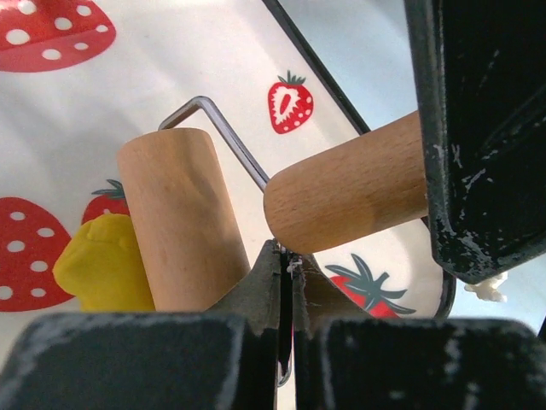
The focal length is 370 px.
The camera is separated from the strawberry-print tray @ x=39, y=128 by 17.8 centimeters.
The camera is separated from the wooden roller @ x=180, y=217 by 13.6 centimeters.
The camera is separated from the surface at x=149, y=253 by 13.8 centimeters.
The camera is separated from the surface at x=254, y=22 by 24.7 centimeters.
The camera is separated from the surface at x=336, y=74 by 26.0 centimeters.
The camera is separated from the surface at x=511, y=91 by 5.8 centimeters.
